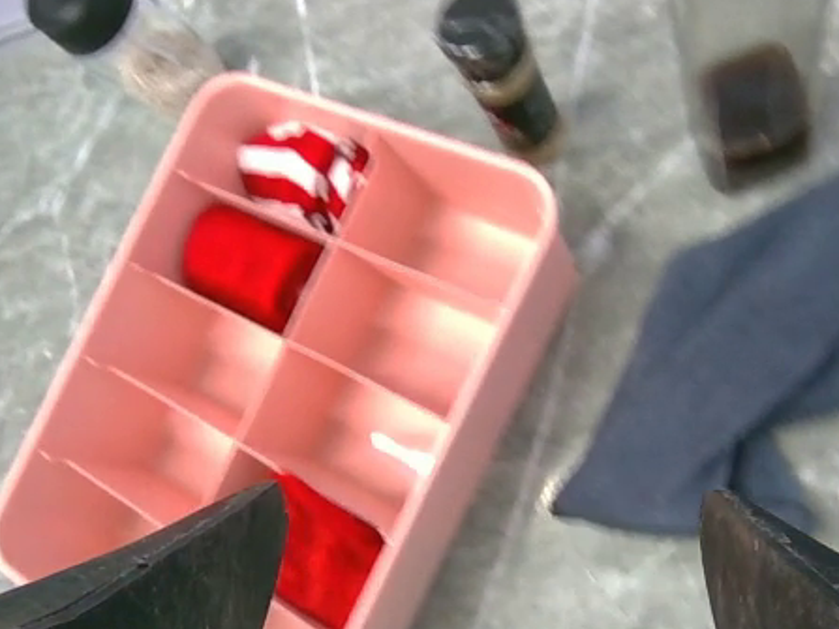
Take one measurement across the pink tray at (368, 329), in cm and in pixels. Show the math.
Actual size ≈ 24.0 cm
Opposite edges: (84, 320), (466, 506)
Size in pixels = √((466 − 84)² + (506 − 320)²) = 425 px
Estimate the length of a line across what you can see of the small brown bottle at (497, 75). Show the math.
Actual size ≈ 3.5 cm
Opposite edges: (470, 86), (536, 61)
Size in pixels = √((536 − 470)² + (86 − 61)²) = 71 px
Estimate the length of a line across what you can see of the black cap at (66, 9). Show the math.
Actual size ≈ 5.9 cm
Opposite edges: (27, 9), (130, 9)
Size in pixels = 130 − 27 = 103 px
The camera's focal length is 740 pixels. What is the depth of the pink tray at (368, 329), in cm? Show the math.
Depth = focal length × actual size ÷ size in pixels = 740 × 24.0 ÷ 425 = 41.8 cm
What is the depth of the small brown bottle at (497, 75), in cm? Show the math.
Depth = focal length × actual size ÷ size in pixels = 740 × 3.5 ÷ 71 = 36.5 cm
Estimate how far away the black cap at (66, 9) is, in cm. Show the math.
Depth = focal length × actual size ÷ size in pixels = 740 × 5.9 ÷ 103 = 42.4 cm
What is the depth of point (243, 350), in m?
0.473
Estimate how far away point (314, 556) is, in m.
0.366
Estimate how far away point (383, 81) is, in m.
0.480
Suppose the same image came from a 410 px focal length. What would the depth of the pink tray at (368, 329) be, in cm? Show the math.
Depth = focal length × actual size ÷ size in pixels = 410 × 24.0 ÷ 425 = 23.2 cm
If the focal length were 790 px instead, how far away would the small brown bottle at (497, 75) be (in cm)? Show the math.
Depth = focal length × actual size ÷ size in pixels = 790 × 3.5 ÷ 71 = 38.9 cm
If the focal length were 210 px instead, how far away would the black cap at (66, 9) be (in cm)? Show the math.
Depth = focal length × actual size ÷ size in pixels = 210 × 5.9 ÷ 103 = 12.0 cm
